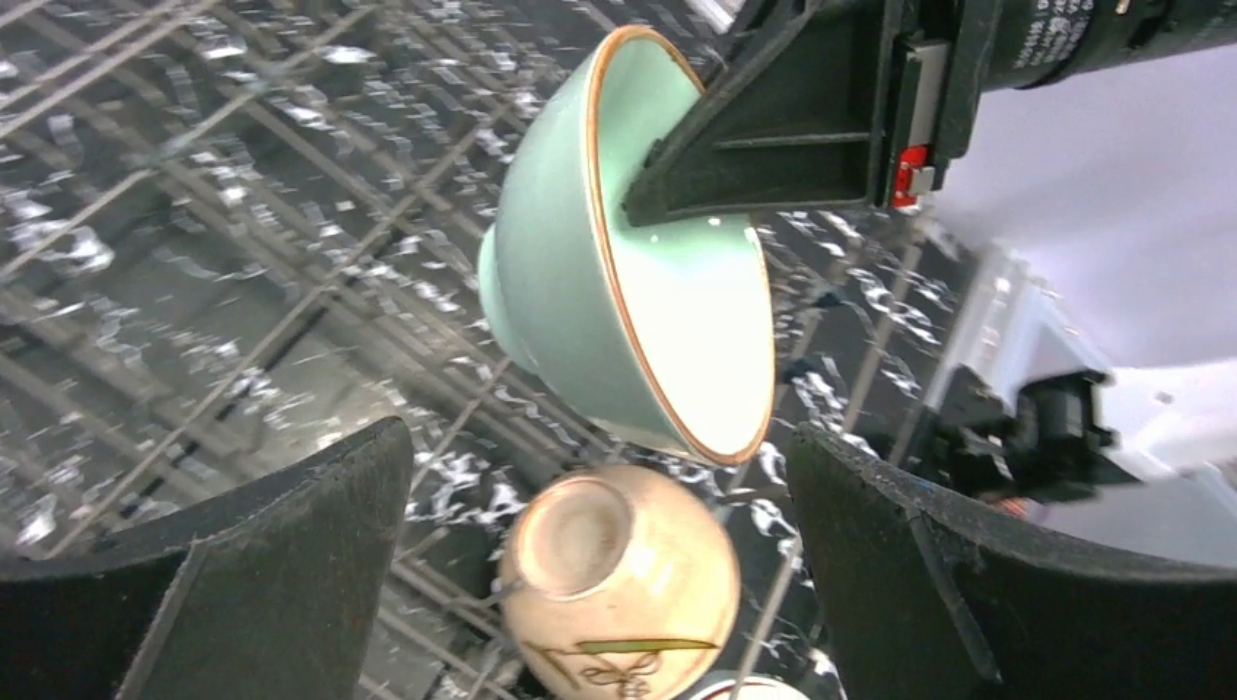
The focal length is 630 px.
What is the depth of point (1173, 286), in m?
0.635
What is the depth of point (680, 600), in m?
0.267
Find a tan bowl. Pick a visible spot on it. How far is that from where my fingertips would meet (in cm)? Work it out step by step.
Where the fingertips would meet: pixel (597, 431), depth ≈ 14.9 cm
Tan bowl: pixel (620, 562), depth ≈ 26.2 cm
Forward = object depth - fingertip depth = 26.2 - 14.9 = 11.3 cm
Right of the fingertips ≈ 0.8 cm
Down from the fingertips ≈ 6.8 cm
Distance = √(forward² + right² + down²) = √(11.3² + 0.8² + 6.8²) = 13.2 cm
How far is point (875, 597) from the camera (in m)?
0.100
